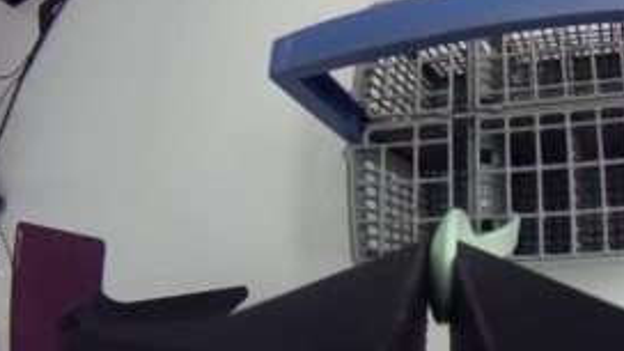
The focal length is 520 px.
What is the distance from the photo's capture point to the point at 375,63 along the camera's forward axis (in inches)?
11.01

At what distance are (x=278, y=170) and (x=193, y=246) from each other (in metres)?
0.117

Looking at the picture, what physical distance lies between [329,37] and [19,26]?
3.064ft

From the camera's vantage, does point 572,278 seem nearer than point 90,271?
Yes

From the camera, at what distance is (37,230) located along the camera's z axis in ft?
2.141

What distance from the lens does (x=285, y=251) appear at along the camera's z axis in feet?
1.408

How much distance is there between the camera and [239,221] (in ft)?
1.514

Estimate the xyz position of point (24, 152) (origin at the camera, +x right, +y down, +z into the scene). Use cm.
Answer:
(-45.8, -2.1, 73.2)

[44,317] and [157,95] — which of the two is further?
[44,317]

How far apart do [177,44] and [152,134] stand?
0.103 meters

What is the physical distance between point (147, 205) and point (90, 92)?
0.217m

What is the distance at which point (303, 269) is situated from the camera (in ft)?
1.365

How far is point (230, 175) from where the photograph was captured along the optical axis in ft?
1.571

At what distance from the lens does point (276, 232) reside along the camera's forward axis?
43.8 cm

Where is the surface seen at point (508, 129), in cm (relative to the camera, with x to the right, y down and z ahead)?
(9.0, -2.1, 22.8)

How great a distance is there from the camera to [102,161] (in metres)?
0.599

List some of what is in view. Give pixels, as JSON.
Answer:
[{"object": "slim green utensil", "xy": [457, 239]}]

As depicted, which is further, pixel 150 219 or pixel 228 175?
pixel 150 219
